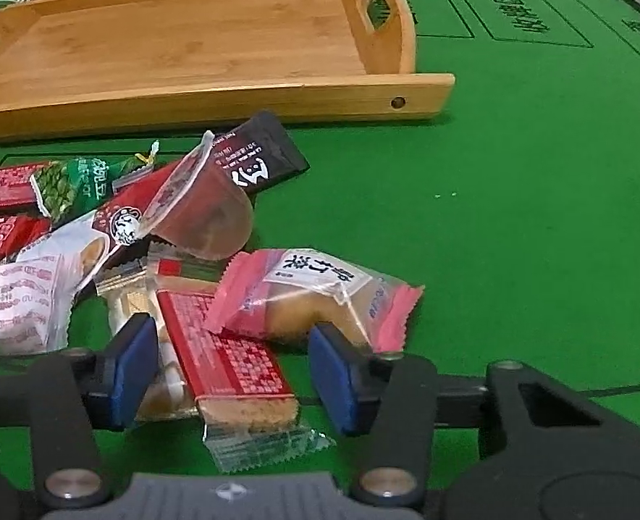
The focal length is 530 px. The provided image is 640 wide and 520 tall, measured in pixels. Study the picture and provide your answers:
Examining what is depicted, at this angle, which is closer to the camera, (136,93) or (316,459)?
(316,459)

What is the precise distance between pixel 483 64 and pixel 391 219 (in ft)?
0.63

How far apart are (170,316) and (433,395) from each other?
0.354 ft

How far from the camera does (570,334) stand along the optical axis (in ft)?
0.62

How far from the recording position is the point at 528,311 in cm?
19.9

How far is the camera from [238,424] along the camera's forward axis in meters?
0.15

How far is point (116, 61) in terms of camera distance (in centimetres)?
35.0

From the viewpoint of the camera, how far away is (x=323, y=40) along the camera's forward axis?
0.36 m

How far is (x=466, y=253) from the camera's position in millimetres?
222

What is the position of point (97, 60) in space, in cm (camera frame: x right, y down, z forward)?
(-16.1, -14.5, 35.1)

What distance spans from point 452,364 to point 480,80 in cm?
23.1

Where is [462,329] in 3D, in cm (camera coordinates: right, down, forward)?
(5.3, 2.6, 19.3)

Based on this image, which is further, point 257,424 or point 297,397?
point 297,397

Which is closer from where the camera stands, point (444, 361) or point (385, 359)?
point (385, 359)

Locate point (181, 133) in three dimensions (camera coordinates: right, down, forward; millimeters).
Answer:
(-78, -71, 292)

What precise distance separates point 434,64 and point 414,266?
203 millimetres

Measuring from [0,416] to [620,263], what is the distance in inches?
9.25

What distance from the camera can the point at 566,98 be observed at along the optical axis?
327 millimetres

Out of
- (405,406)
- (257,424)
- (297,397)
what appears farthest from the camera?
(297,397)

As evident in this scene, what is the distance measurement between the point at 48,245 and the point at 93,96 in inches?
4.40

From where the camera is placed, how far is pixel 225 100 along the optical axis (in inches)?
10.91

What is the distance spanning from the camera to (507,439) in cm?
7.1

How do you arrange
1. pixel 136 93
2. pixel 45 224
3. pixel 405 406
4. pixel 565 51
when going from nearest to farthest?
1. pixel 405 406
2. pixel 45 224
3. pixel 136 93
4. pixel 565 51
